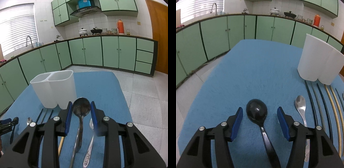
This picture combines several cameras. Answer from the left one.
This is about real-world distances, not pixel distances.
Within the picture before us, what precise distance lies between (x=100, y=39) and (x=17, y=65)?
5.528 feet

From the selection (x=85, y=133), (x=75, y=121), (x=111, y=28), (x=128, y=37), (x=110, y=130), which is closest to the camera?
(x=110, y=130)

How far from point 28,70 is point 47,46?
659mm

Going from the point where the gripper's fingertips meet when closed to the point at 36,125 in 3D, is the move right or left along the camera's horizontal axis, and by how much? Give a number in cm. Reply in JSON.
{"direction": "left", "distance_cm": 4.3}

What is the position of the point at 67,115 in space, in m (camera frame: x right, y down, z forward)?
(-0.019, 0.035, 0.082)

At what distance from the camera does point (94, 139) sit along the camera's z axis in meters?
0.169

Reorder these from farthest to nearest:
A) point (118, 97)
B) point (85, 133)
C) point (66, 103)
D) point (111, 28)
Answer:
point (111, 28), point (118, 97), point (66, 103), point (85, 133)

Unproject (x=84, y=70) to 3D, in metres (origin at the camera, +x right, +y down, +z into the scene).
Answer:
(0.005, -0.322, 1.860)

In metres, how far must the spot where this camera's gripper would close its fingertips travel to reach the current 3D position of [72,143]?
0.127

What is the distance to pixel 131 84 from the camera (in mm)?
1162

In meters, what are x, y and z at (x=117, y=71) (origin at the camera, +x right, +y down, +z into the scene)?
(0.711, -0.261, 1.586)

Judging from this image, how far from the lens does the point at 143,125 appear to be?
557mm

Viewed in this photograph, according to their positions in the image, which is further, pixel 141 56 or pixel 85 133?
pixel 141 56

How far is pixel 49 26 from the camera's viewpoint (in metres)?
1.765

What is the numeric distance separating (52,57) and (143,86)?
1.909 meters

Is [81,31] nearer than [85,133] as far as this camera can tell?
No

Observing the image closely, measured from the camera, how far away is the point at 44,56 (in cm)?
142.5

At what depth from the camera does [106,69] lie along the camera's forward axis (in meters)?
1.775

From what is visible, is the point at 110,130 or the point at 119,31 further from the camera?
the point at 119,31

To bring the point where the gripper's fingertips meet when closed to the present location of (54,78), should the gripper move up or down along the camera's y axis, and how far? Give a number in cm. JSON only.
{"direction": "up", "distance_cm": 5.4}

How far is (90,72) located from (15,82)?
136.9 cm

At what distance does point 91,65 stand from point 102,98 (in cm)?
172.8

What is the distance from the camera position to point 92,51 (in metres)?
1.717

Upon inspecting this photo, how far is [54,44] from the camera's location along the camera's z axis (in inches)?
62.28

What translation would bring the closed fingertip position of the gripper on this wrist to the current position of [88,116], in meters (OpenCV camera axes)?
(0.017, 0.066, 0.108)

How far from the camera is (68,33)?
231.3 cm

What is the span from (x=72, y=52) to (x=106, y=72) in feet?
5.862
